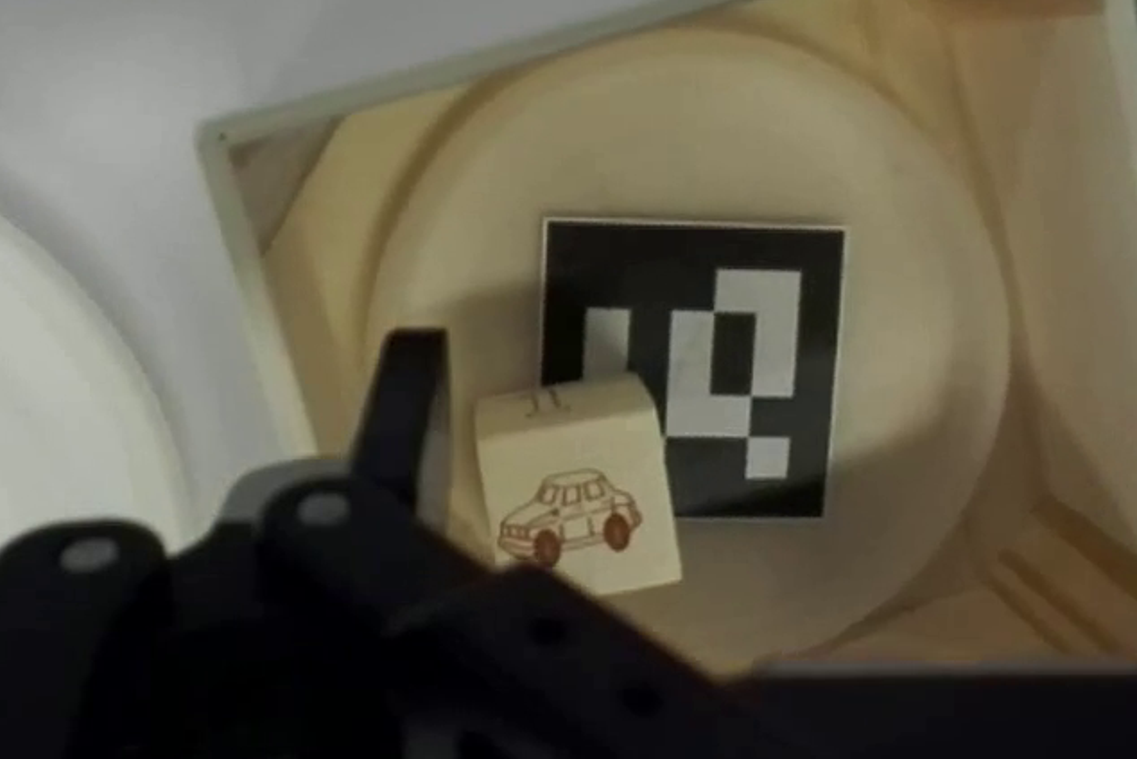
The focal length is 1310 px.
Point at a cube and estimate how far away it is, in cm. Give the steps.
Location: (578, 528)
Edge pixels: (484, 503), (667, 477)
Apparent span = √((667 - 484)² + (503 - 477)²) = 185 px
Physical span ≈ 2.9 cm
Depth = focal length · physical span / apparent span = 1310 · 2.9 / 185 = 20.5 cm
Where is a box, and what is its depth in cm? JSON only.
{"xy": [1066, 160], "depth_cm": 20.0}
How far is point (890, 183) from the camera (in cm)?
23.3
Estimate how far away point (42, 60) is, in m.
0.225
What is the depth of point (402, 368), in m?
0.143
